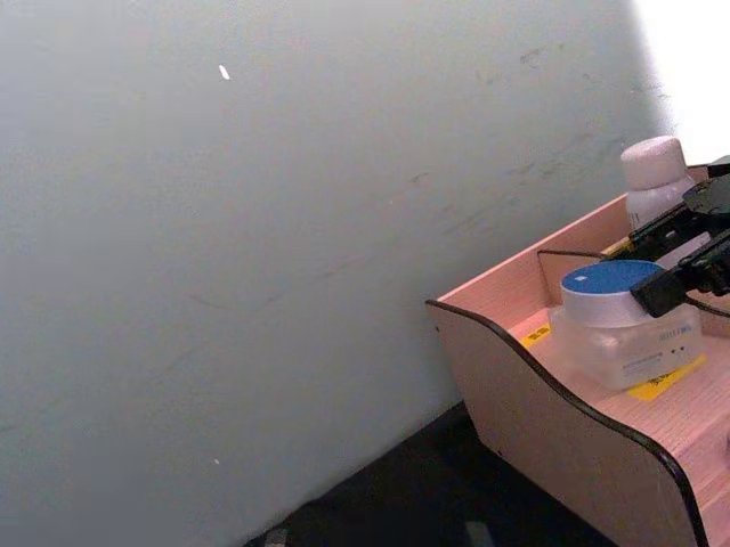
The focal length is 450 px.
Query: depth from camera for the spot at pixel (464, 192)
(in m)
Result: around 0.487 m
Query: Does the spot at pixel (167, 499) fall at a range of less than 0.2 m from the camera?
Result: nope
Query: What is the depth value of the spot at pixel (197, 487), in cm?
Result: around 43.4 cm
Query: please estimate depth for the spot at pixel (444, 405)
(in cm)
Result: around 51.9 cm
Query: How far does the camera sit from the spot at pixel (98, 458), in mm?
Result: around 398 mm
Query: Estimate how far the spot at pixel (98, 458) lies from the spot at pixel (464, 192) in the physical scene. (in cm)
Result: around 43.8 cm
